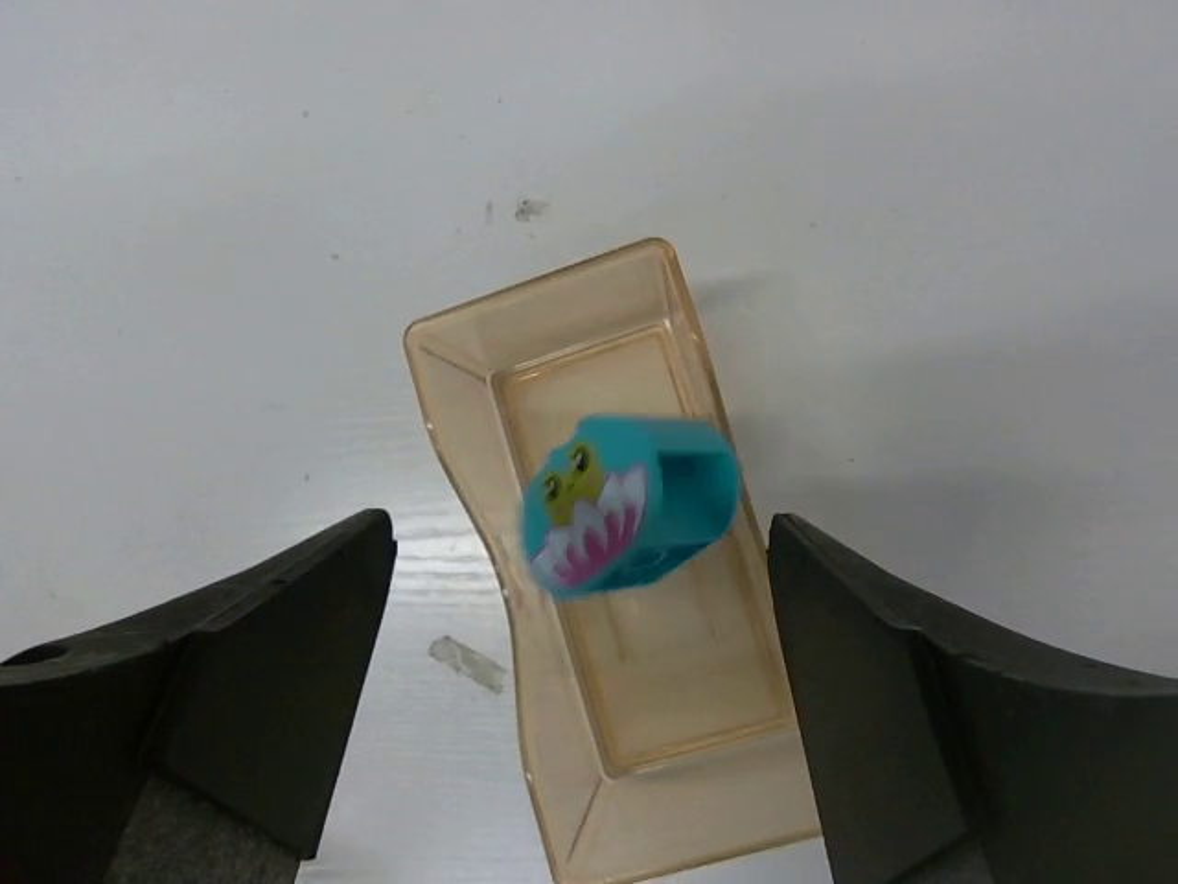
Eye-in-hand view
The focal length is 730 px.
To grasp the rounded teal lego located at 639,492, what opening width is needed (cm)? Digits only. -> 6.2
